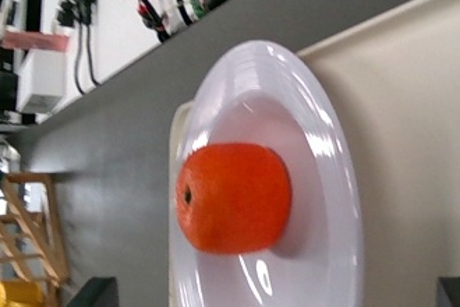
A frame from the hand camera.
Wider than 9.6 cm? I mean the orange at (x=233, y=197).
no
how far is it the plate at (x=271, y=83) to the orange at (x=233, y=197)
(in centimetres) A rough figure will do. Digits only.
7
